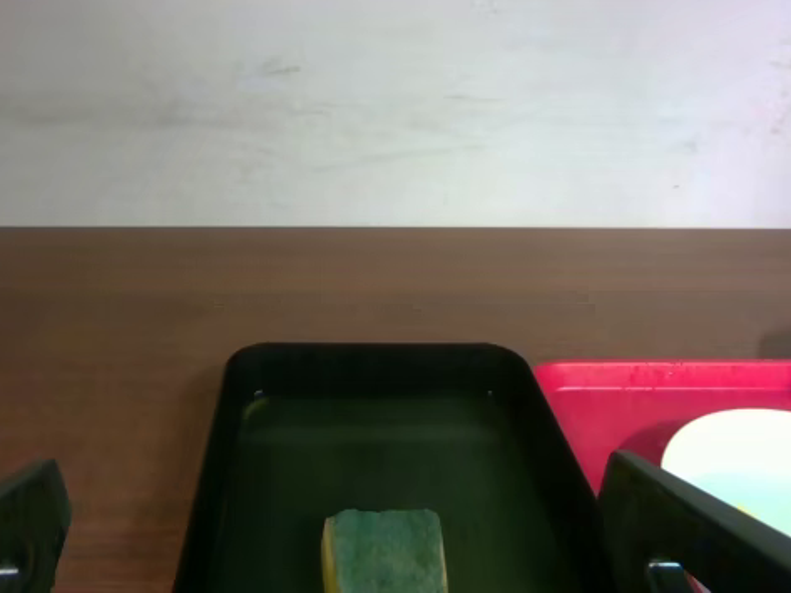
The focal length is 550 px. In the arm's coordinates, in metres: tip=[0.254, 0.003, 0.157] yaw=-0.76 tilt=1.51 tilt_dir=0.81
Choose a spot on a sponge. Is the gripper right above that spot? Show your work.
Sponge: at (382, 545)
Going straight down, the gripper lands: below the picture
Error right in the picture: about 0.023 m
Error up in the picture: about 0.088 m
Picture right, in the arm's axes = (cos(yaw), sin(yaw)) = (cos(-0.76), sin(-0.76)) = (0.725, -0.689)
Picture up, in the arm's axes = (-sin(yaw), cos(yaw)) = (0.689, 0.725)
Move = error right * picture right + error up * picture up = 0.023 * (0.725, -0.689) + 0.088 * (0.689, 0.725) = (0.077, 0.048) m
Goal = tip + move = (0.254, 0.003) + (0.077, 0.048) = (0.331, 0.051) m
Distance to move = sqrt(0.077^2 + 0.048^2) = 0.091 m
Lined up (within 0.02 m)? 0.091 >= 0.02, so no
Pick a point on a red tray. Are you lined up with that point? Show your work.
Red tray: at (624, 401)
Going straight down, the gripper lands: below the picture
Error right in the picture: about 0.201 m
Error up in the picture: about 0.221 m
Picture right, in the arm's axes = (cos(yaw), sin(yaw)) = (cos(-0.76), sin(-0.76)) = (0.725, -0.689)
Picture up, in the arm's axes = (-sin(yaw), cos(yaw)) = (0.689, 0.725)
Move = error right * picture right + error up * picture up = 0.201 * (0.725, -0.689) + 0.221 * (0.689, 0.725) = (0.298, 0.022) m
Goal = tip + move = (0.254, 0.003) + (0.298, 0.022) = (0.552, 0.025) m
Distance to move = sqrt(0.298^2 + 0.022^2) = 0.299 m
Lined up (within 0.02 m)? 0.299 >= 0.02, so no
